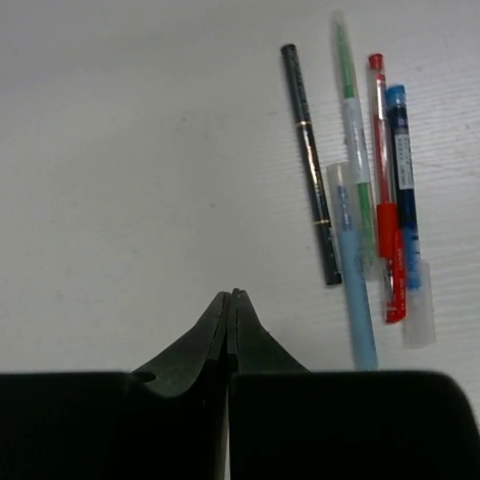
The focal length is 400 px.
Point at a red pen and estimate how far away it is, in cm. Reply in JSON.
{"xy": [385, 204], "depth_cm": 21.7}
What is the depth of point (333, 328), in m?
0.229
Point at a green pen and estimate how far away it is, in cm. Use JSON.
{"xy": [352, 122], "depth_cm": 22.4}
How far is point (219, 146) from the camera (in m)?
0.248
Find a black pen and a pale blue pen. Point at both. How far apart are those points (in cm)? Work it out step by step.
Black pen: at (311, 163), depth ≈ 23.1 cm
Pale blue pen: at (354, 285), depth ≈ 21.9 cm
Difference across the image ≈ 7.2 cm
Depth difference = 23.1 - 21.9 = 1.2 cm
Straight-line distance = sqrt(difference across the image^2 + depth difference^2) = sqrt(7.2^2 + 1.2^2) = 7.3 cm
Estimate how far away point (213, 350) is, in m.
0.090
